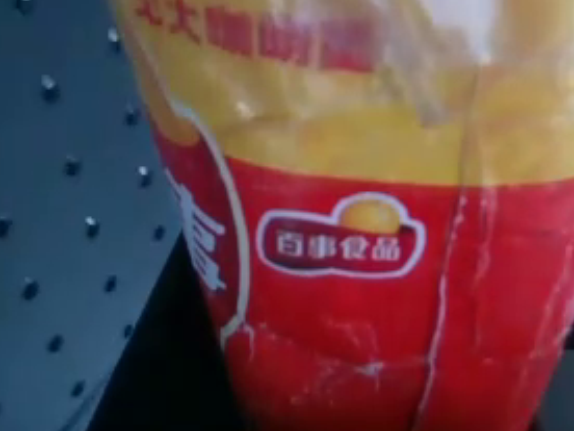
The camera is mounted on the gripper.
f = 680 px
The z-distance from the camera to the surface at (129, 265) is 0.229 m.
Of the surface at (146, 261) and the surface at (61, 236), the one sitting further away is the surface at (146, 261).
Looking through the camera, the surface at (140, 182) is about 0.220 m away.
